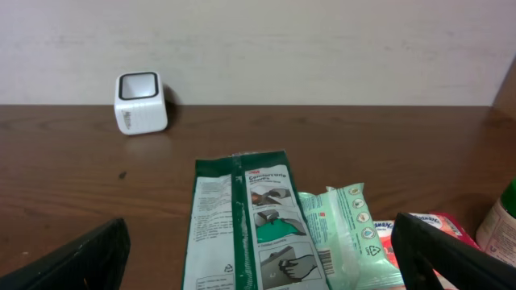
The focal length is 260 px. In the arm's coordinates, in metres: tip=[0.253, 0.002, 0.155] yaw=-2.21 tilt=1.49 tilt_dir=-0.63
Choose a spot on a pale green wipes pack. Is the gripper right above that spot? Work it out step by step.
Pale green wipes pack: at (359, 269)
Where the gripper would land: below the picture
Gap right in the picture ~ 0.087 m
Gap up in the picture ~ 0.078 m
Picture right, in the arm's axes = (cos(yaw), sin(yaw)) = (cos(-2.21), sin(-2.21)) = (-0.597, -0.803)
Picture up, in the arm's axes = (-sin(yaw), cos(yaw)) = (0.803, -0.597)
Move = gap right * picture right + gap up * picture up = 0.087 * (-0.597, -0.803) + 0.078 * (0.803, -0.597) = (0.011, -0.116) m
Target = tip + move = (0.253, 0.002) + (0.011, -0.116) = (0.264, -0.114) m
Length of the move = sqrt(0.011**2 + (-0.116)**2) = 0.117 m
Lined up (within 0.02 m)? 0.117 >= 0.02, so no
